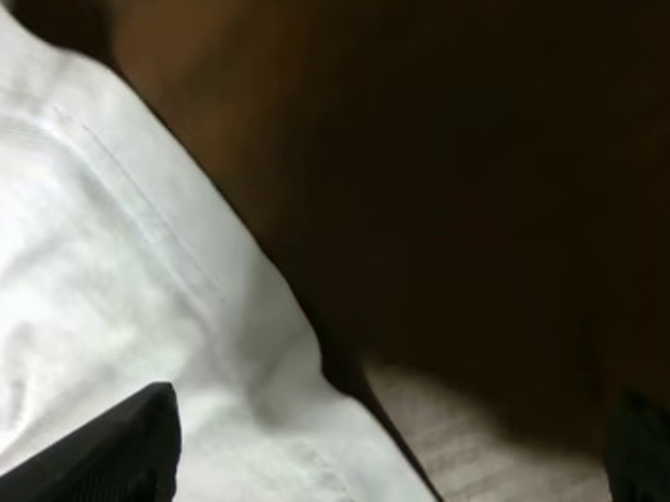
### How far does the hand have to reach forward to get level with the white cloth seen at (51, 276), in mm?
approx. 42 mm

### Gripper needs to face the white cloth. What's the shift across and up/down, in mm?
left by 78 mm, up by 4 mm

